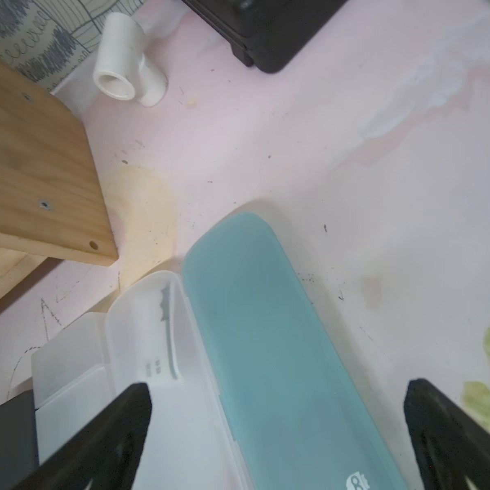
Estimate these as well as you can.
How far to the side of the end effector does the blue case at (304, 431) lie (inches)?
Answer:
Right: 0.6 inches.
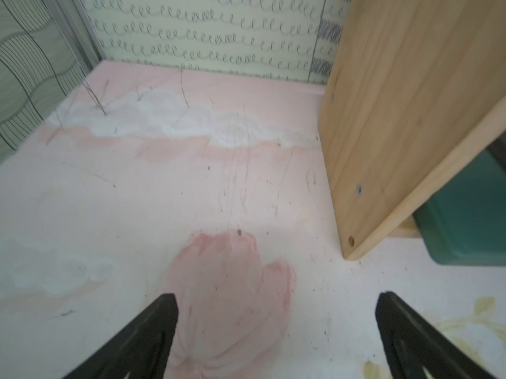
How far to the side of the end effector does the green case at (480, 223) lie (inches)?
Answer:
Right: 5.0 inches.
